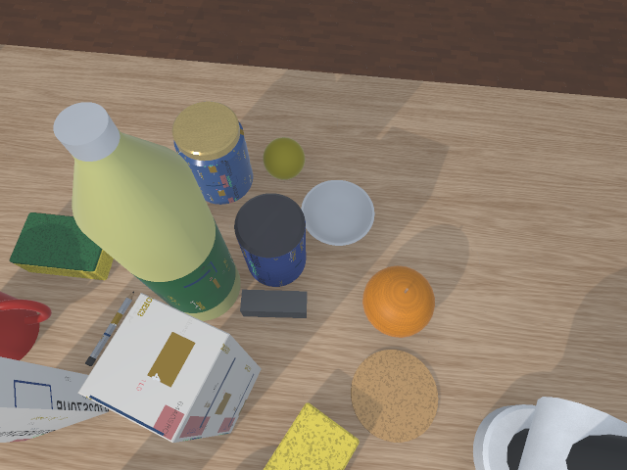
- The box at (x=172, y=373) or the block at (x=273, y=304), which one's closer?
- the box
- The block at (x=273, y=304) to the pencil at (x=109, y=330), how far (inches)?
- about 7.6 in
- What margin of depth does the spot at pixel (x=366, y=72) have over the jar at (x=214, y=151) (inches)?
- about 43.8 in
